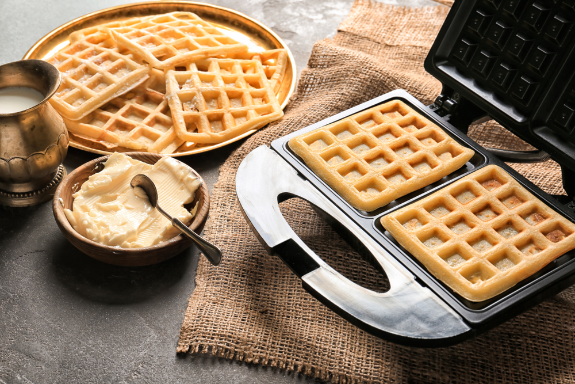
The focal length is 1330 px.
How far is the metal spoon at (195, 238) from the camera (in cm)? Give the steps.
Opposite edges: (134, 176), (221, 260)
Physical span across the line of sight: about 10.2 cm
Span in pixels = sqrt((221 - 134)^2 + (260 - 176)^2) = 121 px
Distance = focal length * physical span / span in pixels = 1330 * 10.2 / 121 = 112.1 cm
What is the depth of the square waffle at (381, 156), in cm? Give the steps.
Opposite edges: (288, 141), (473, 154)
Physical span across the line of sight: about 16.2 cm
Span in pixels = sqrt((473 - 288)^2 + (154 - 141)^2) = 185 px
Distance = focal length * physical span / span in pixels = 1330 * 16.2 / 185 = 116.5 cm
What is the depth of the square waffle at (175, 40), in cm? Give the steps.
Opposite edges: (104, 27), (247, 50)
Physical span across the line of sight: about 15.1 cm
Span in pixels = sqrt((247 - 104)^2 + (50 - 27)^2) = 145 px
Distance = focal length * physical span / span in pixels = 1330 * 15.1 / 145 = 138.5 cm
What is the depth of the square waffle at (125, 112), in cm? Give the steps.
Opposite edges: (67, 128), (164, 75)
Physical span across the line of sight: about 10.8 cm
Span in pixels = sqrt((164 - 67)^2 + (128 - 75)^2) = 111 px
Distance = focal length * physical span / span in pixels = 1330 * 10.8 / 111 = 129.4 cm
